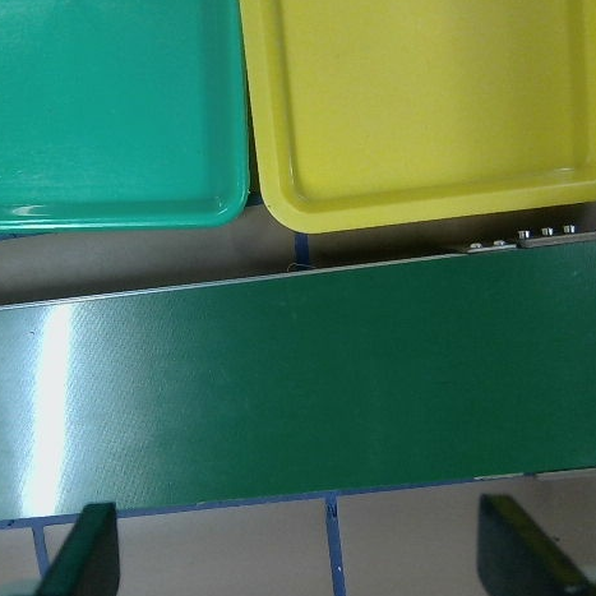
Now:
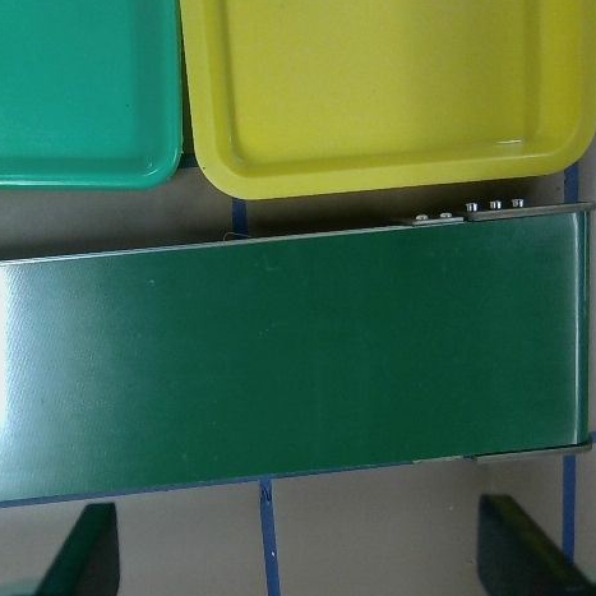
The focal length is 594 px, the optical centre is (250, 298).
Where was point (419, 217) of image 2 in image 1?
[473, 245]
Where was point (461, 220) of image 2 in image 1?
[514, 247]
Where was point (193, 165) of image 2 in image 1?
[259, 203]
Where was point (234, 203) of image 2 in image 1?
[296, 237]
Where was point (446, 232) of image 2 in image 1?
[498, 259]
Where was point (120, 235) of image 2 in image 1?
[193, 269]
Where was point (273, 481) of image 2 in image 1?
[338, 498]
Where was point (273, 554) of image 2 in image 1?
[340, 569]
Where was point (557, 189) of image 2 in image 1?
out of view
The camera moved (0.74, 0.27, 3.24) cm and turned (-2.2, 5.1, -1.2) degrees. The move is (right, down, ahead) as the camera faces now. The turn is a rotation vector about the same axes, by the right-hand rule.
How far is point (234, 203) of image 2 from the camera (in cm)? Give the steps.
Same point in image 1: (296, 237)
Lens distortion: small
With the camera's turn undone = (296, 237) rotated by (2.2, -5.1, 1.2) degrees = (245, 214)
Shift in x = 245 - 234 = 11 px
Pixels from centre = 245 - 250 = -5 px
Depth = (focal length · move right - pixels from centre · move ahead) / shift = (594 · 0.74 - (-5) · 3.24) / 11 = (439.56 - (-16.2)) / 11 = 455.76 / 11 = 41.4 cm
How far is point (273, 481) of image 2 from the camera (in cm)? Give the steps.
Same point in image 1: (338, 498)
Lens distortion: small
With the camera's turn undone = (338, 498) rotated by (2.2, -5.1, 1.2) degrees = (280, 472)
Shift in y = 472 - 481 = -9 px, too small to triangulate
Depth by eye ≈ 45.8 cm
